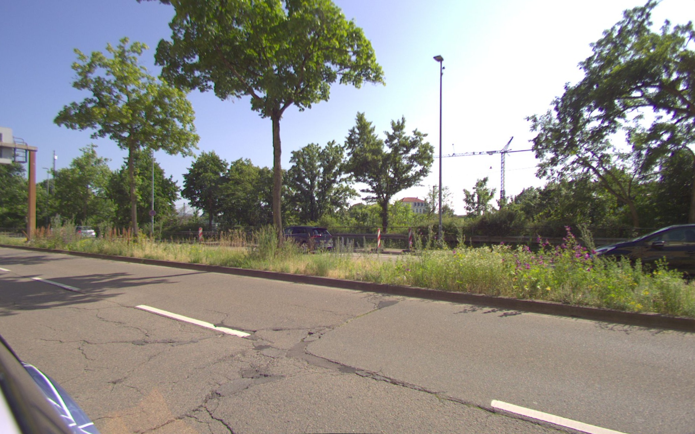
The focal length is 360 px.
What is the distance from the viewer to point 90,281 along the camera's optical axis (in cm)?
1017

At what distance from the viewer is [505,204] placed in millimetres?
27332

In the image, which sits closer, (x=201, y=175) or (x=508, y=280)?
(x=508, y=280)

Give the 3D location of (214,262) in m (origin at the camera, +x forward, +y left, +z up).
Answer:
(11.78, 4.15, -1.48)

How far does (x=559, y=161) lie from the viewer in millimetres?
17505

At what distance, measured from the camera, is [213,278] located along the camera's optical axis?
10229 millimetres

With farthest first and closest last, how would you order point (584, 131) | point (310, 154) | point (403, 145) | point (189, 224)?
point (189, 224)
point (310, 154)
point (403, 145)
point (584, 131)

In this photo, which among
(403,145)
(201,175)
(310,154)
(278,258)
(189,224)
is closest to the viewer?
(278,258)

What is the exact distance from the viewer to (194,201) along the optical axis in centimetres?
3582

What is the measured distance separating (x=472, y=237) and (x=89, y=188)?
57.2 meters

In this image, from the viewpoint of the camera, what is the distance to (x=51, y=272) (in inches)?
478

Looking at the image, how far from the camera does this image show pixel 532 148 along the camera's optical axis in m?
19.3

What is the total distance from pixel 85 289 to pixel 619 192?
77.1ft

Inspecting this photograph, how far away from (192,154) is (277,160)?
8.06 meters

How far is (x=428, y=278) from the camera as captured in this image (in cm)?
715

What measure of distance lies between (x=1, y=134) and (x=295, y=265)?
23931 mm

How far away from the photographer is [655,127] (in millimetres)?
16315

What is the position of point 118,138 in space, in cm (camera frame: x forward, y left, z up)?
(1670, 1034, 347)

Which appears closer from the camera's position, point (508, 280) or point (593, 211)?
point (508, 280)

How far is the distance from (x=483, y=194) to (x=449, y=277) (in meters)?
18.3

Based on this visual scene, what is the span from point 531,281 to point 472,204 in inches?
690

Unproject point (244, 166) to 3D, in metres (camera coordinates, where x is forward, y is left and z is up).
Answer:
(35.54, 9.60, 4.75)

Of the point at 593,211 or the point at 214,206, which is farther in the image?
the point at 214,206
